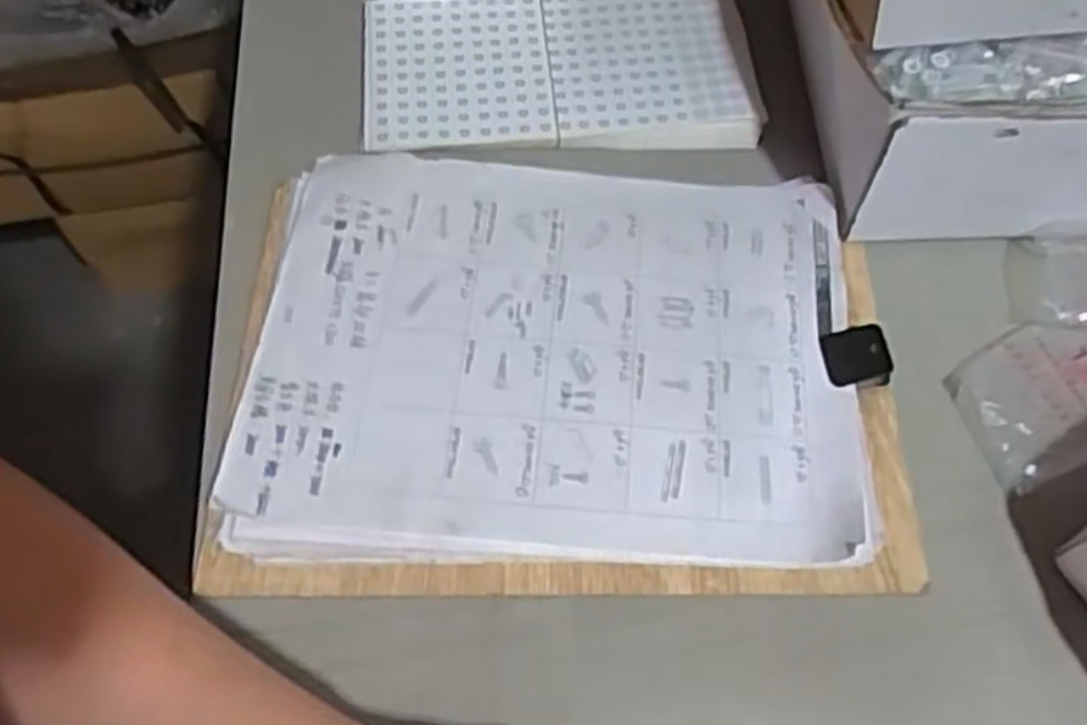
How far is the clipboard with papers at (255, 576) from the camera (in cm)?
48.1
